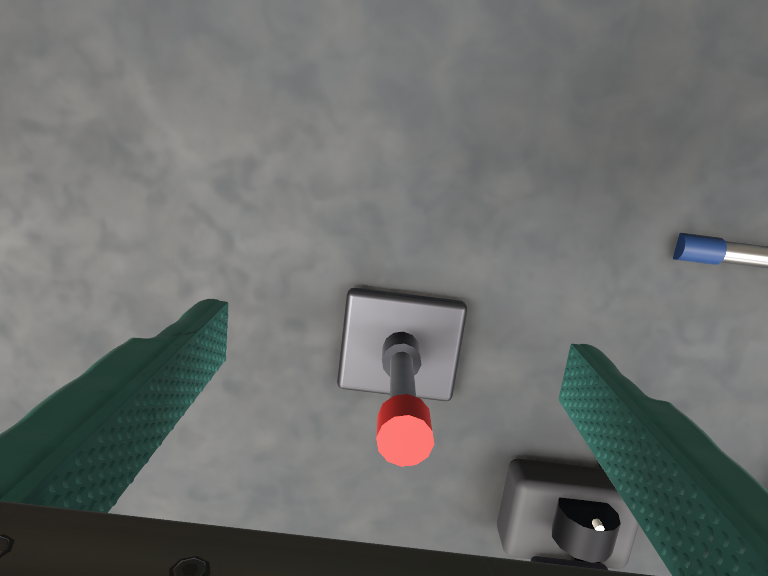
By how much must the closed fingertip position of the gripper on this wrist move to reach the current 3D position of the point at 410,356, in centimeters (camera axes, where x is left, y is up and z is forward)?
(-1.4, -2.4, 17.1)

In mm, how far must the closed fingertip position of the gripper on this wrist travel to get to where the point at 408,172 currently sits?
208

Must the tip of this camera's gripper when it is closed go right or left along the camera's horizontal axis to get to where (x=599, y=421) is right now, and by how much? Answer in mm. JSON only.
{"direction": "right", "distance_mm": 64}

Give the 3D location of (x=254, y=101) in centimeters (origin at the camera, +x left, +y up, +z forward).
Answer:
(8.9, 12.9, 37.5)

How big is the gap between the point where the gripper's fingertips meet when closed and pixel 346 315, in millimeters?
196

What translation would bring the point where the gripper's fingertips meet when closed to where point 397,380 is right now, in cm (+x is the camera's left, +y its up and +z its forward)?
(-0.4, -3.3, 12.8)

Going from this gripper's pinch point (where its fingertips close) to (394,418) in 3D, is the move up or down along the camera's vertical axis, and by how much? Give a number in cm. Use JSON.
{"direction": "down", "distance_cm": 4.2}

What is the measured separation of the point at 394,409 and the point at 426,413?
0.019 metres

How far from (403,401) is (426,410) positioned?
0.014 metres

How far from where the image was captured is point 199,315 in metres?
0.183

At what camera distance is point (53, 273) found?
1.341 ft

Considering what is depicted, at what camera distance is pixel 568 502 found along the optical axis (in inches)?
15.84

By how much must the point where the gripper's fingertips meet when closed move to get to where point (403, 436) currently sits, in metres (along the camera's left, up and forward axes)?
(-0.005, -0.052, 0.073)

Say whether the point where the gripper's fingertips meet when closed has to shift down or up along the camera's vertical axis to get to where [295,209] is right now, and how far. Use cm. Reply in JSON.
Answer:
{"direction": "up", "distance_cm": 8.1}

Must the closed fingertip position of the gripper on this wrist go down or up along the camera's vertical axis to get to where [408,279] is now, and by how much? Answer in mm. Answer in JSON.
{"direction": "up", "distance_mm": 31}

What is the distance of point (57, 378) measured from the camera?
431 millimetres

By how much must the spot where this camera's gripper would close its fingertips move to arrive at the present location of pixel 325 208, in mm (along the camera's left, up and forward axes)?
(47, 82, 186)

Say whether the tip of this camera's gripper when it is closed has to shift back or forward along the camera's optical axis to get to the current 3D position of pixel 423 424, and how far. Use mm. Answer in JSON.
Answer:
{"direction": "forward", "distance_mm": 71}

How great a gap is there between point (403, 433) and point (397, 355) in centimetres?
9.8

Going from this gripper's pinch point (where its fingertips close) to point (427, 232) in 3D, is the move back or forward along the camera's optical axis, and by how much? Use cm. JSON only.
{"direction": "forward", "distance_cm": 19.0}
